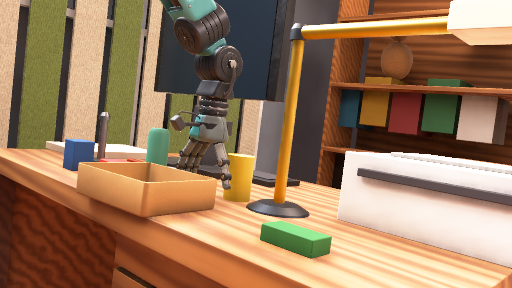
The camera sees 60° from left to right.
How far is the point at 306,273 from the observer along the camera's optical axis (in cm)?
50.6

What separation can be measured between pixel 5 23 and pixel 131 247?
116.4cm

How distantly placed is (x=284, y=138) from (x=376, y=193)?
194 millimetres

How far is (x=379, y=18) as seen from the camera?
2.336 meters

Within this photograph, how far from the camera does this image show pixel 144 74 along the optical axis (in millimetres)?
1969

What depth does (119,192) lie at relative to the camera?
0.698m

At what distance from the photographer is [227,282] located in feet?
1.806

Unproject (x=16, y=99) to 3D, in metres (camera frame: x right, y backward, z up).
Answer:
(-0.907, -1.665, 0.169)

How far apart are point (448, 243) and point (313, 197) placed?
0.400 m

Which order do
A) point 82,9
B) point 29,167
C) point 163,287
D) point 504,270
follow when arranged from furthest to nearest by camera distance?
point 82,9, point 29,167, point 163,287, point 504,270

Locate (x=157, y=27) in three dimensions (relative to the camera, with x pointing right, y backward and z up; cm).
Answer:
(-44.5, -198.7, 52.7)

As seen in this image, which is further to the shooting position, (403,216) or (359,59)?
(359,59)

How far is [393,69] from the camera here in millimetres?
2433

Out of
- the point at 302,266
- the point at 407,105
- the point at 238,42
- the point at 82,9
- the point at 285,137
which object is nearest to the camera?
the point at 302,266

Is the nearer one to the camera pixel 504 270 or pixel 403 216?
pixel 504 270

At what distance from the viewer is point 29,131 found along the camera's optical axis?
1641 millimetres

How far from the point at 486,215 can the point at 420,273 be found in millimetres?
177

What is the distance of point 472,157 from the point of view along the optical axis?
2346 mm

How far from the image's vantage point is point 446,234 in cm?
69.3

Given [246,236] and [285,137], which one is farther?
[285,137]

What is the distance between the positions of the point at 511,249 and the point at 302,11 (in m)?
2.446

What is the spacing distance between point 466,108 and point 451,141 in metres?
0.331

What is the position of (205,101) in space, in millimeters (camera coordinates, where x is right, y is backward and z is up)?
(-98, -850, 82)
